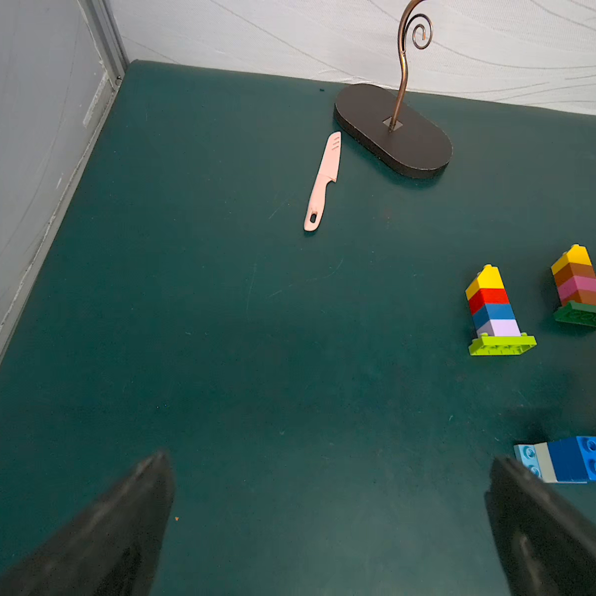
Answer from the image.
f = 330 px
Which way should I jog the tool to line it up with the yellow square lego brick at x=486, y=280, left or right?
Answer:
right
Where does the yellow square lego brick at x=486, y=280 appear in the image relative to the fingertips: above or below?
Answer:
above
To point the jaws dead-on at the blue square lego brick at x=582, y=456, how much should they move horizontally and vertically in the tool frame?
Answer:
right by 21.7 cm, then down by 16.1 cm
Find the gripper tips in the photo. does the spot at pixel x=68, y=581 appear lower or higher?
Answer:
lower
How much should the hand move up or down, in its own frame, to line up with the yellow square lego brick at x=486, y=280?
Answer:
down by 8.3 cm
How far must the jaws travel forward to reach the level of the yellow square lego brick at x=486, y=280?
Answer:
29.8 cm
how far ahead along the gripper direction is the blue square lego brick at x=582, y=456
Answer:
13.2 cm
